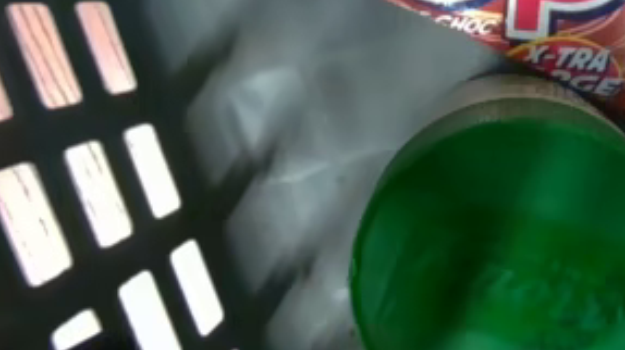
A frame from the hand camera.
> Compare the depth of pixel (530,55) and pixel (386,316). Which is farther? Answer in JSON.
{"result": "pixel (530,55)"}
> I want to know how far pixel (406,155) is from the camera. Report lengths in inches. Round it. Answer in JSON.
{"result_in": 5}
> need distance pixel (96,16) to pixel (120,114)
Report lengths in inches. Round it. Answer in JSON.
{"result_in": 1}
> For my depth test, please say which of pixel (120,114) and pixel (16,181) is the farther object. Answer in JSON.
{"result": "pixel (120,114)"}
